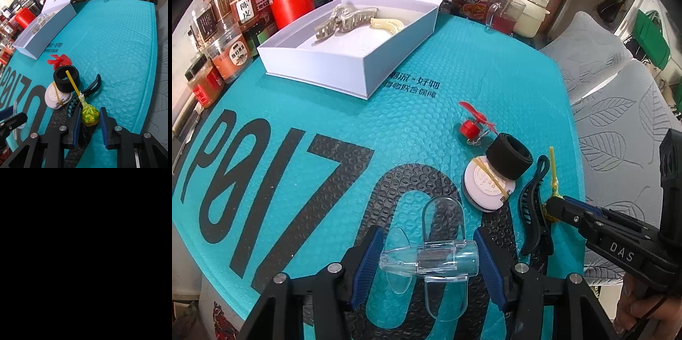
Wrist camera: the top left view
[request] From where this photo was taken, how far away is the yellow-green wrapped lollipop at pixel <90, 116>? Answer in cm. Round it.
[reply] approx. 11 cm
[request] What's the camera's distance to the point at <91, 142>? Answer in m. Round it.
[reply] approx. 0.12 m
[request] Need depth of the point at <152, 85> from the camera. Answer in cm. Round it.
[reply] approx. 11 cm
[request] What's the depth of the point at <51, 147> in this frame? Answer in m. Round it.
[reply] approx. 0.05 m
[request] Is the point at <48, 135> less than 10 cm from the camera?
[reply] yes
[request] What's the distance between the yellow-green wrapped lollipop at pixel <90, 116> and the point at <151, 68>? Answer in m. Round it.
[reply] approx. 0.12 m
